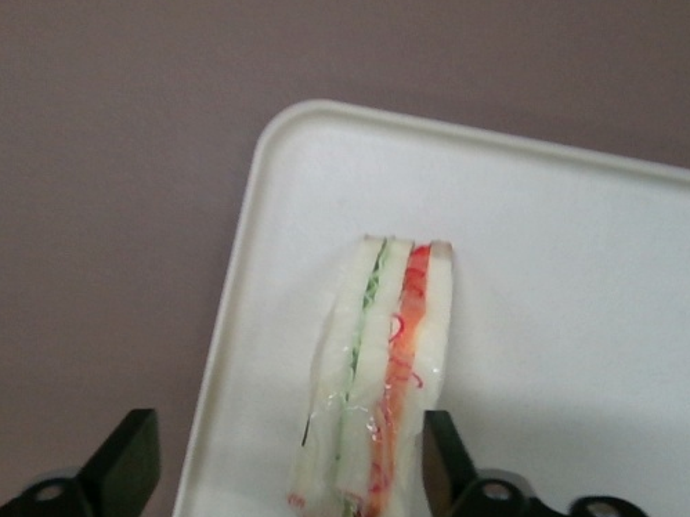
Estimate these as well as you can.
Q: How far from the camera would you say the spot at (252, 311) is? Answer in centimetres. Roughly is fine. Just the number.
A: 29
Q: If I'm looking through this camera, how far away is the spot at (195, 104)? Answer in centimetres. Roughly is fine. Just the number.
A: 30
Q: The spot at (505, 264) — depth? Answer in centimetres. Roughly is fine. Just the number.
A: 28
Q: i need the depth for the spot at (549, 422)
Answer in centimetres. Roughly is fine. Just the number.
A: 27
